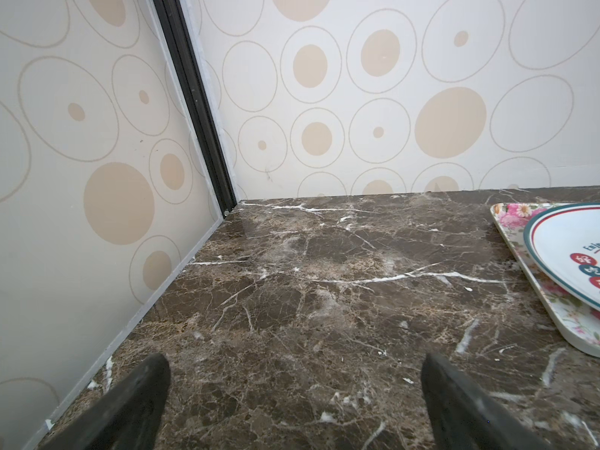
The floral tray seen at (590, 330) is located 9.7 inches from the end effector's fingertips.
For alignment with the white plate seen at (590, 242), the direction of travel is right.
The remaining forward travel before the fingers are even with the white plate seen at (590, 242) is 6.5 inches.
